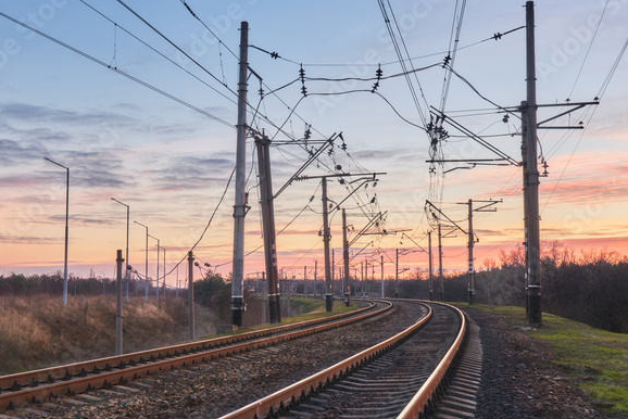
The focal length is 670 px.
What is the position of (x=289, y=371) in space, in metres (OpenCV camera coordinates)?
(-0.52, 3.40, 13.89)

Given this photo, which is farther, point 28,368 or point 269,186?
point 269,186

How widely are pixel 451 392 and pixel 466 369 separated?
3.31 m

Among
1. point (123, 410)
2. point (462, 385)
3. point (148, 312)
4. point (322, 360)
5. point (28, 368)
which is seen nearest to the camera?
point (123, 410)

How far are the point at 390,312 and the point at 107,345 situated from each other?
65.7ft

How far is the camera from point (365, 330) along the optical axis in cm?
2626

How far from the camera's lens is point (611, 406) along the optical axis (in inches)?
412

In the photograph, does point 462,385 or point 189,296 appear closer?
point 462,385

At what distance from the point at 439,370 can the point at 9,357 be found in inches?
611

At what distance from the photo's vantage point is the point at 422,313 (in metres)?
41.7

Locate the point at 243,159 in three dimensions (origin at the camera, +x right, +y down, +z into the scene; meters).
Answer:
(-2.77, -1.96, 26.34)

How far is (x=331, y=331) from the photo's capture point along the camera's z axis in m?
25.3

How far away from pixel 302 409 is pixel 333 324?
63.0 ft

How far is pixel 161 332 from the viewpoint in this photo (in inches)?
1444

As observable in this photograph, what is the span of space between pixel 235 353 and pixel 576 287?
189 ft

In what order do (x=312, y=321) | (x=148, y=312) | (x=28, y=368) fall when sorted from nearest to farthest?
(x=28, y=368)
(x=312, y=321)
(x=148, y=312)

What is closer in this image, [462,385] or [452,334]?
[462,385]

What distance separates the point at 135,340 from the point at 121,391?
2319 cm

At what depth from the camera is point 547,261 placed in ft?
241

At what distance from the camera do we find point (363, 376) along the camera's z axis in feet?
42.9

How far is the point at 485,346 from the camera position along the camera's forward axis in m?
19.8

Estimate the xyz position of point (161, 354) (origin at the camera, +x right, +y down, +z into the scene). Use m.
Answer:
(-3.63, 3.46, 15.75)

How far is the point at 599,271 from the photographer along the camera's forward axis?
6587 centimetres
